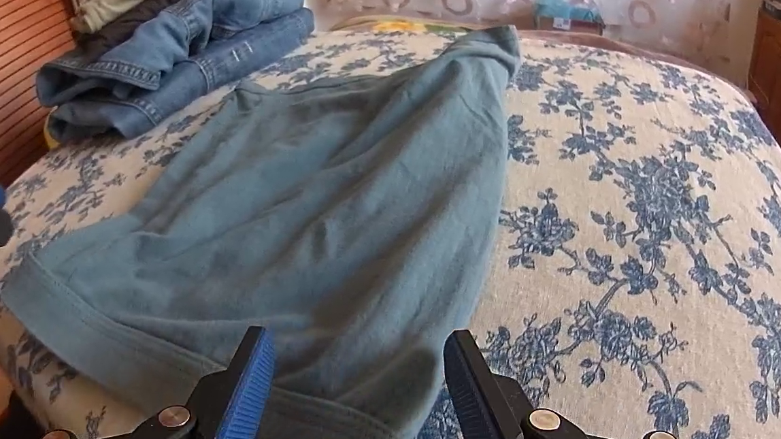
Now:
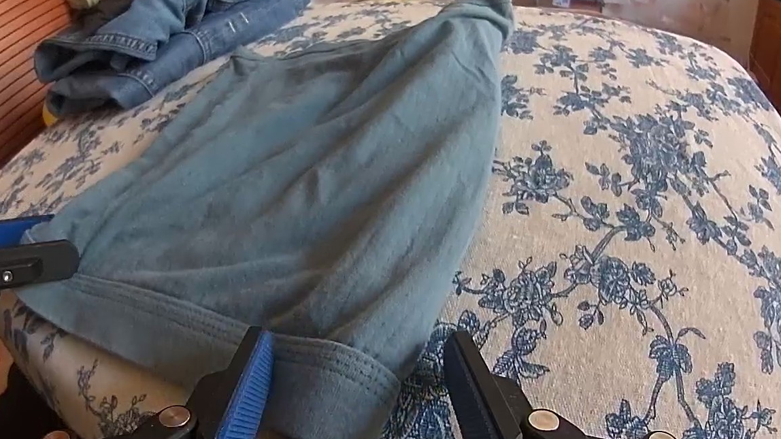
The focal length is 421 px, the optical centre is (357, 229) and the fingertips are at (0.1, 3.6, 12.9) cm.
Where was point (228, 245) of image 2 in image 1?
[236, 298]
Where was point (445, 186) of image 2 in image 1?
[453, 241]
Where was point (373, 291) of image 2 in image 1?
[383, 356]
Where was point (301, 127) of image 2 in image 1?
[307, 171]
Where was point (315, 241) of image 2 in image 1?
[324, 297]
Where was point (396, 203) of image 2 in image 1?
[405, 261]
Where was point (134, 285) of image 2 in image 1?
[143, 331]
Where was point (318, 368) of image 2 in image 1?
[329, 430]
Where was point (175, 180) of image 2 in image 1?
[181, 221]
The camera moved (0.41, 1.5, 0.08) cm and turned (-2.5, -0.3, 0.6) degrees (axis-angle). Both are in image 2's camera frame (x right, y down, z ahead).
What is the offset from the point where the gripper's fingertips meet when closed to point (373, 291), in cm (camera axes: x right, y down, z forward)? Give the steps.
Match in image 1: (383, 356)
Lens distortion: too large to triangulate
Estimated depth ≈ 13.3 cm
Right of the camera = (x − centre x) × depth / focal length = (373 − 357) × 13.3 / 421 = 0.5 cm
Down from the camera = (y − centre y) × depth / focal length = (291 − 229) × 13.3 / 421 = 2.0 cm
Offset = (right, down, depth) − fingertips = (0.5, 2.0, 13.3) − (0.1, 3.6, 12.9) = (0.4, -1.6, 0.4) cm
Would the fingertips close on that exact spot? maybe
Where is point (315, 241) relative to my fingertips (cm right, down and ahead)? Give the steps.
Match in image 1: (324, 297)
Lens distortion: small
Without the rotation = (324, 297) rotated by (2.5, 0.3, -0.6) degrees = (327, 279)
Parallax in y = 279 − 241 = 38 px
Pixels from centre = 279 − 229 = 50 px
Depth = (focal length × move down − pixels from centre × move ahead) / parallax = (421 × 1.5 − 50 × 0.08) / 38 = (631.5 − 4) / 38 = 627.5 / 38 = 16.5 cm
Right of the camera = (x − centre x) × depth / focal length = (315 − 357) × 16.5 / 421 = -1.6 cm
Down from the camera = (y − centre y) × depth / focal length = (241 − 229) × 16.5 / 421 = 0.5 cm
Offset = (right, down, depth) − fingertips = (-1.6, 0.5, 16.5) − (0.1, 3.6, 12.9) = (-1.7, -3.1, 3.6) cm
Would the fingertips close on that exact spot? no
